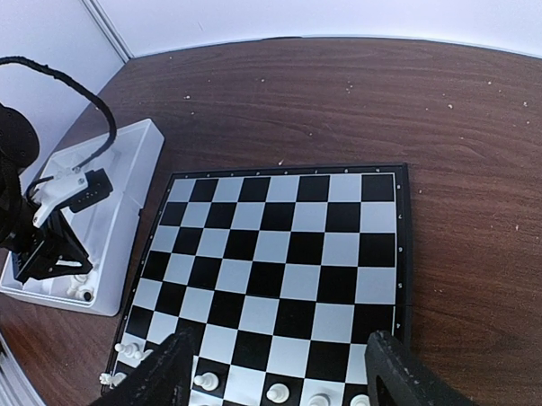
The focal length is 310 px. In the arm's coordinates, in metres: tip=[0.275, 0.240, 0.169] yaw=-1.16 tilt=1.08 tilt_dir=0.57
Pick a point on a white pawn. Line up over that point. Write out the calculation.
White pawn: at (279, 392)
Going straight down, the gripper lands at: (335, 367)
Offset right in the picture ≈ -0.044 m
Offset up in the picture ≈ -0.018 m
Picture right, in the arm's axes = (cos(yaw), sin(yaw)) = (cos(-1.16), sin(-1.16)) = (0.399, -0.917)
Picture up, in the arm's axes = (-sin(yaw), cos(yaw)) = (0.917, 0.399)
Move = offset right * picture right + offset up * picture up = -0.044 * (0.399, -0.917) + (-0.018) * (0.917, 0.399) = (-0.034, 0.033) m
New position = tip + move = (0.275, 0.240) + (-0.034, 0.033) = (0.241, 0.273) m
Length of the move = sqrt((-0.034)^2 + 0.033^2) = 0.047 m
Lined up already (within 0.02 m)? 0.047 >= 0.02, so no
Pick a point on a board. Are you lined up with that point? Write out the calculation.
Board: at (276, 264)
Going straight down, the gripper lands at: (335, 367)
Offset right in the picture ≈ -0.045 m
Offset up in the picture ≈ 0.095 m
Picture right, in the arm's axes = (cos(yaw), sin(yaw)) = (cos(-1.16), sin(-1.16)) = (0.399, -0.917)
Picture up, in the arm's axes = (-sin(yaw), cos(yaw)) = (0.917, 0.399)
Move = offset right * picture right + offset up * picture up = -0.045 * (0.399, -0.917) + 0.095 * (0.917, 0.399) = (0.069, 0.079) m
New position = tip + move = (0.275, 0.240) + (0.069, 0.079) = (0.344, 0.319) m
Length of the move = sqrt(0.069^2 + 0.079^2) = 0.105 m
Lined up (within 0.02 m)? 0.105 >= 0.02, so no
